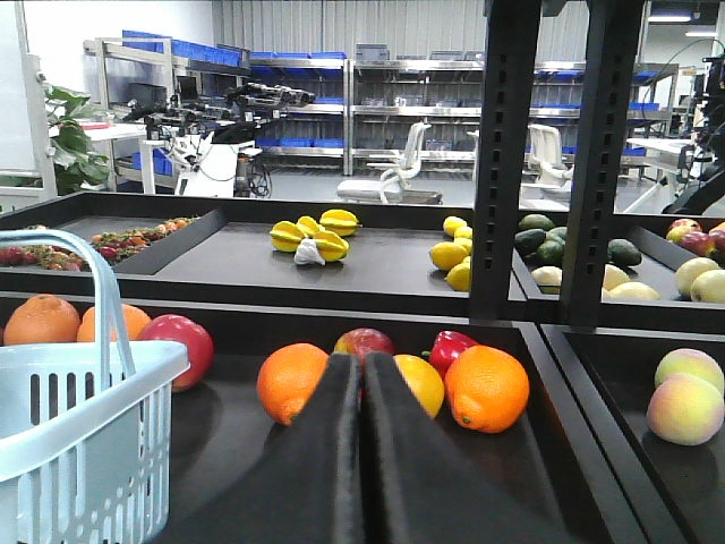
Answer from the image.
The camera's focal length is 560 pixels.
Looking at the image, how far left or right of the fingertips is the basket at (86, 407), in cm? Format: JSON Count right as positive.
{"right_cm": -16.2}
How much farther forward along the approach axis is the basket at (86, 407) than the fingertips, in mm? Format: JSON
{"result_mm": 182}
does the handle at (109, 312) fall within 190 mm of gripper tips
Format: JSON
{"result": false}
